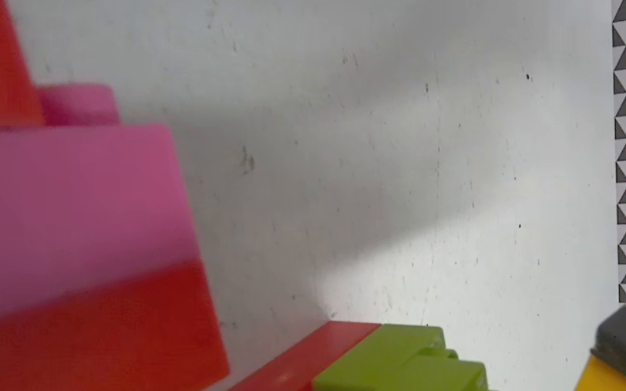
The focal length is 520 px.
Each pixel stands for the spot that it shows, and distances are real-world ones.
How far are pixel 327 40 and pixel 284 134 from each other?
0.109ft

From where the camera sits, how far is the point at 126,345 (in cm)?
8.0

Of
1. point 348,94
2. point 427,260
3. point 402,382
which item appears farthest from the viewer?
point 427,260

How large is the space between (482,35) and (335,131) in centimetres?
13.0

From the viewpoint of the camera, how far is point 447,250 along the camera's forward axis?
0.706 feet

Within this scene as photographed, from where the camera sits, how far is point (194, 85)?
128 millimetres

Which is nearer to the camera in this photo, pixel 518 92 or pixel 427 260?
pixel 427 260

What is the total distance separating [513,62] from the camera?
286 mm

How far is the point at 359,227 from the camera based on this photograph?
170 mm

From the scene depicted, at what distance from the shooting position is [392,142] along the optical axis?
18.7 centimetres

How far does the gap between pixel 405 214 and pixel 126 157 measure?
0.123 meters

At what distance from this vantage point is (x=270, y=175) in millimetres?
142

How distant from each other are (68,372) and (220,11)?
3.30 inches

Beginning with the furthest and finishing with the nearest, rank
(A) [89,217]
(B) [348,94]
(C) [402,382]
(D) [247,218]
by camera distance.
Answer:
(B) [348,94], (D) [247,218], (C) [402,382], (A) [89,217]

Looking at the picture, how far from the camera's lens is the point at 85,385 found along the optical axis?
7.6 cm

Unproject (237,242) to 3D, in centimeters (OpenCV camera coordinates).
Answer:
(-1.6, 1.1, 13.4)

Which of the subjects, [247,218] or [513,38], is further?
[513,38]

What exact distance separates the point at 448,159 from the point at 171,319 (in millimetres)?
159

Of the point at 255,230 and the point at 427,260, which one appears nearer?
the point at 255,230

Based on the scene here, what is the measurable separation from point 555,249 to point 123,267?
1.079 ft

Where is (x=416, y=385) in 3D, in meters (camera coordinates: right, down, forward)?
(0.021, 0.037, 0.104)

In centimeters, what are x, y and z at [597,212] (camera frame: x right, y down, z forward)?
(26.8, 1.1, 44.8)

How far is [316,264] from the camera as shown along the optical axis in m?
0.154
